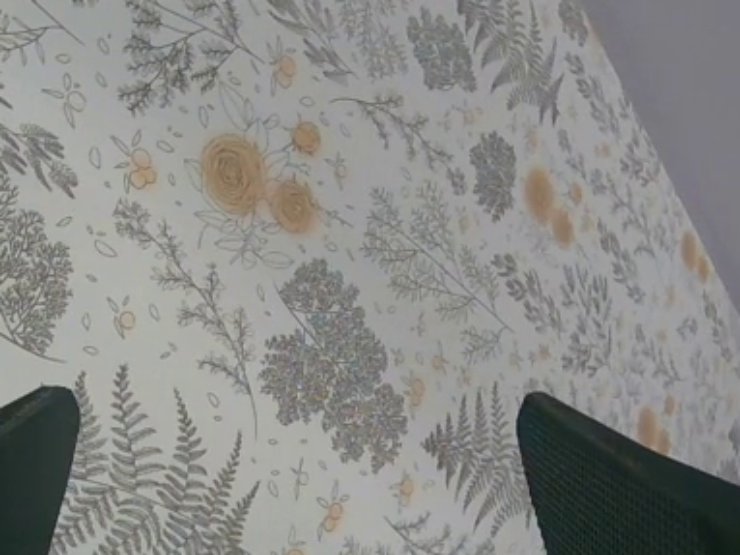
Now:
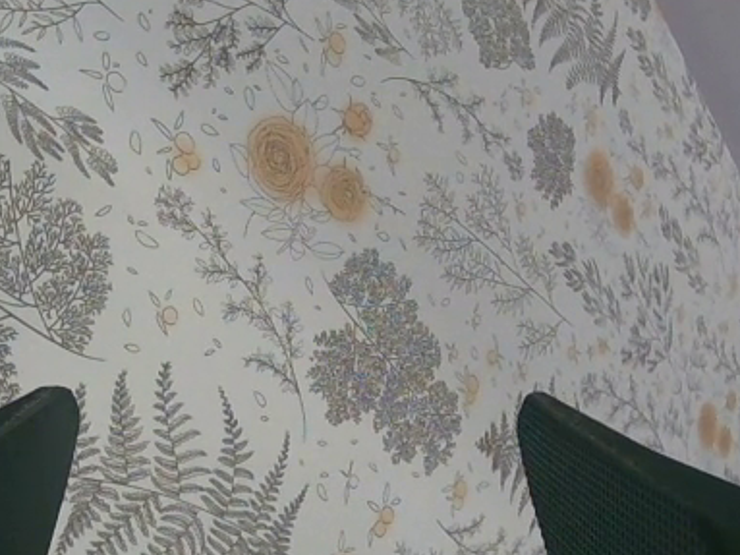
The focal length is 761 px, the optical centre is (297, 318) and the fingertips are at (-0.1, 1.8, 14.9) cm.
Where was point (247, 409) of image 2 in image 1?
[200, 409]
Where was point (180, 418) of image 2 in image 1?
[137, 417]
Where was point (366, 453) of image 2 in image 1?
[315, 452]
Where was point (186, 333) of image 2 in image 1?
[142, 337]
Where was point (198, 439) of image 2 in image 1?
[153, 437]
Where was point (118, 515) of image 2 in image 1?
[77, 508]
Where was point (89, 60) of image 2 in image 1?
[51, 81]
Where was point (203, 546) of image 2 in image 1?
[159, 538]
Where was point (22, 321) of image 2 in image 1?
out of view
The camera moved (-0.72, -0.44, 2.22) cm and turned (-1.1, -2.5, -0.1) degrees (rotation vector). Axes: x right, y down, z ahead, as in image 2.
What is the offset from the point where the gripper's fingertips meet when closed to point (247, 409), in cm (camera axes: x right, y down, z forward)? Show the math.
In image 1: (200, 409)
Lens distortion: small
Corrected for the turn = (200, 409) rotated by (1.1, 2.5, 0.1) degrees = (234, 394)
Disparity in y = 394 - 409 = -15 px
Pixels from centre = 394 - 318 = 76 px
Depth = (focal length · move down - pixels from centre · move ahead) / disparity = (761 · (-0.44) - 76 · 2.22) / (-15) = (-334.84 - 168.72) / (-15) = -503.56 / (-15) = 33.6 cm
Right of the camera = (x - centre x) · depth / focal length = (247 - 297) · 33.6 / 761 = -2.2 cm
Down from the camera = (y - centre y) · depth / focal length = (409 - 318) · 33.6 / 761 = 4.0 cm
Offset = (right, down, depth) - fingertips = (-2.2, 4.0, 33.6) - (-0.1, 1.8, 14.9) = (-2.1, 2.2, 18.7) cm
Between the fingers? no
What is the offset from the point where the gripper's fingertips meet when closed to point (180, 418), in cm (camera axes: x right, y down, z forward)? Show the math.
In image 1: (137, 417)
Lens distortion: small
Corrected for the turn = (137, 417) rotated by (1.1, 2.5, 0.1) degrees = (172, 401)
Disparity in y = 401 - 418 = -17 px
Pixels from centre = 401 - 318 = 83 px
Depth = (focal length · move down - pixels from centre · move ahead) / disparity = (761 · (-0.44) - 83 · 2.22) / (-17) = (-334.84 - 184.26) / (-17) = -519.1 / (-17) = 30.5 cm
Right of the camera = (x - centre x) · depth / focal length = (180 - 297) · 30.5 / 761 = -4.7 cm
Down from the camera = (y - centre y) · depth / focal length = (418 - 318) · 30.5 / 761 = 4.0 cm
Offset = (right, down, depth) - fingertips = (-4.7, 4.0, 30.5) - (-0.1, 1.8, 14.9) = (-4.6, 2.2, 15.6) cm
Between the fingers? no
